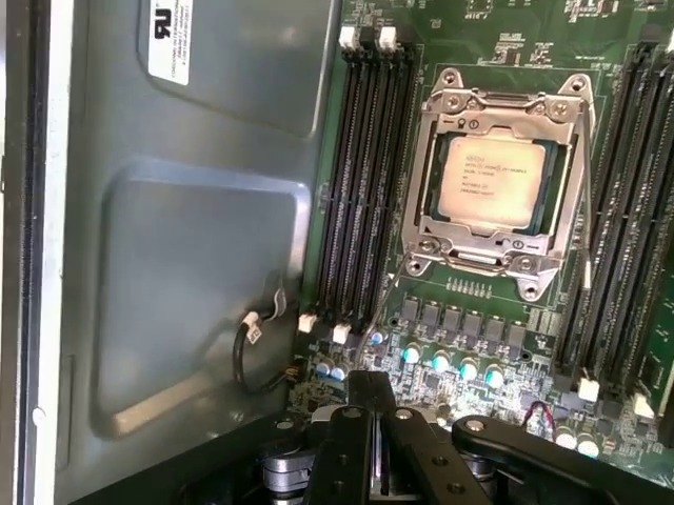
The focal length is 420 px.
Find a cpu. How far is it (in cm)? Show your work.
Pixel: (493, 180)
Edges: (440, 178), (539, 190)
Size in the image = √((539 − 440)² + (190 − 178)²) = 100 px
True size ≈ 4.4 cm
Depth = focal length × true size / size in the image = 420 × 4.4 / 100 = 18.5 cm
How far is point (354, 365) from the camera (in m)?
0.232
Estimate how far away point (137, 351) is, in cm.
14.2
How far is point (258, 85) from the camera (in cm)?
17.0
